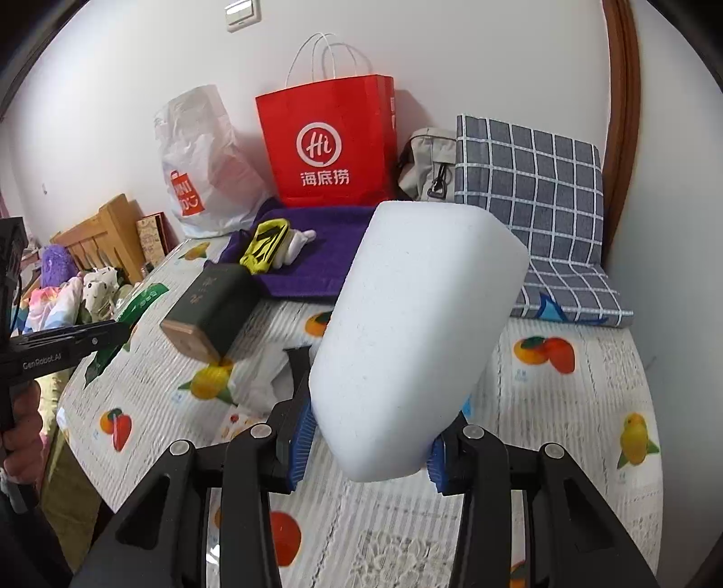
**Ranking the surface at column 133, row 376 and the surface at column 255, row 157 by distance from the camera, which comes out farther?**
The surface at column 255, row 157.

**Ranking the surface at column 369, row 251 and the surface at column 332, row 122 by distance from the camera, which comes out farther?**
The surface at column 332, row 122.

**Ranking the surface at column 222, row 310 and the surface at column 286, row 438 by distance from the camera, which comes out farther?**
The surface at column 222, row 310.

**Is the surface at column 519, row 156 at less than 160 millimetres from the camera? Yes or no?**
No.

